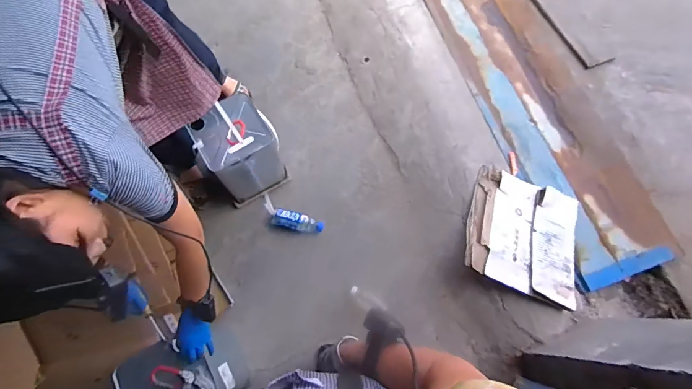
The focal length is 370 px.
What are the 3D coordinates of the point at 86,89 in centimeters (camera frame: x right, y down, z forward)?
(-45.2, -18.3, 63.7)

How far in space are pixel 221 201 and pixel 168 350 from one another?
649 mm

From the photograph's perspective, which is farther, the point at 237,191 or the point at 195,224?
the point at 237,191

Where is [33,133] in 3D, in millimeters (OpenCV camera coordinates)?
(-493, -96, 576)

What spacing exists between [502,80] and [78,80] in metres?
1.647

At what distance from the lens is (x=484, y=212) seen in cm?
140.8

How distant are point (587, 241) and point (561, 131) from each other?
0.495 m

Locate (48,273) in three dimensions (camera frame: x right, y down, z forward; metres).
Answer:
(-0.463, 0.123, 0.569)

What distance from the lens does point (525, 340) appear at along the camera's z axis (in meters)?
1.272

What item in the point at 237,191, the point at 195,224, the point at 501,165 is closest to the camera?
the point at 195,224

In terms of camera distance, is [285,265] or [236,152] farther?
[285,265]

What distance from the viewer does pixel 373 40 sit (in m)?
1.716

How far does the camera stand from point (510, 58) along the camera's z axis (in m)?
1.748

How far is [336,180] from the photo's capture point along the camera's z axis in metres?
1.561

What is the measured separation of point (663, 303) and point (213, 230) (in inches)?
71.49

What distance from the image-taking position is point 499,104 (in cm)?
165.7

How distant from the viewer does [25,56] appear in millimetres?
585

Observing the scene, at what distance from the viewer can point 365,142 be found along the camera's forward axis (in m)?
1.602

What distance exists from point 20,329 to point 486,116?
187.6cm

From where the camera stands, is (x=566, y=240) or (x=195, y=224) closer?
(x=195, y=224)

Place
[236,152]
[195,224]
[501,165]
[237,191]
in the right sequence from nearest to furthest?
[195,224] < [236,152] < [237,191] < [501,165]

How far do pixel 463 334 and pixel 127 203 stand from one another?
1.165 metres

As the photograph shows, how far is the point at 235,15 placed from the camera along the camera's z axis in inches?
72.06
